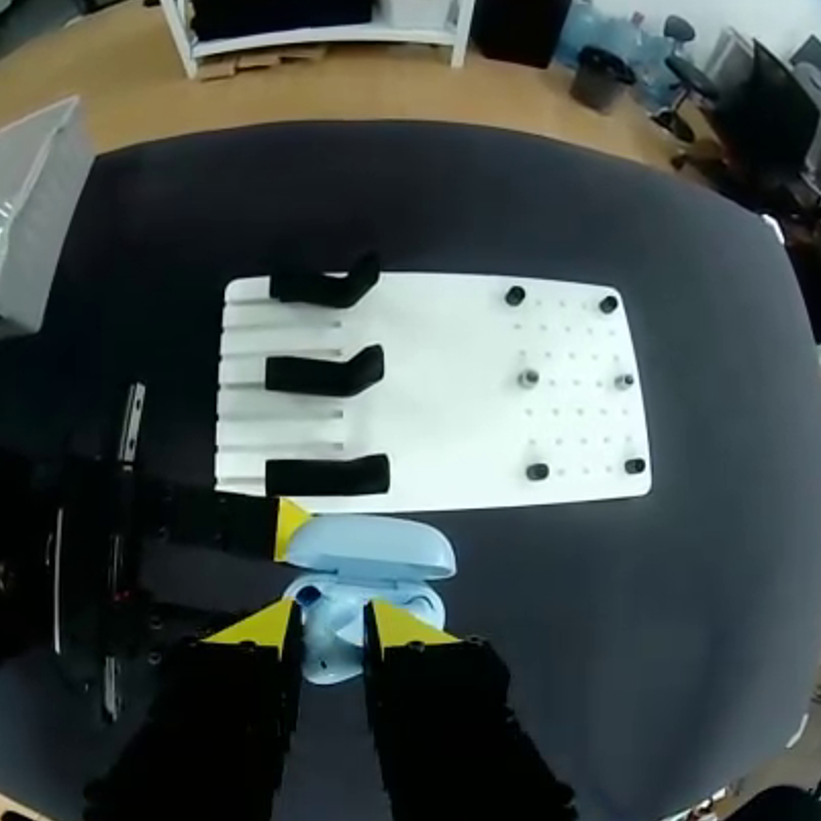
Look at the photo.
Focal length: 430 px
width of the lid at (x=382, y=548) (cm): 1.8
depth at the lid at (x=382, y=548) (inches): 4.5
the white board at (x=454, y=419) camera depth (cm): 26.3
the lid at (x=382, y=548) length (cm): 4.6
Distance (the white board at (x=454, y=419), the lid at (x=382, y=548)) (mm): 165
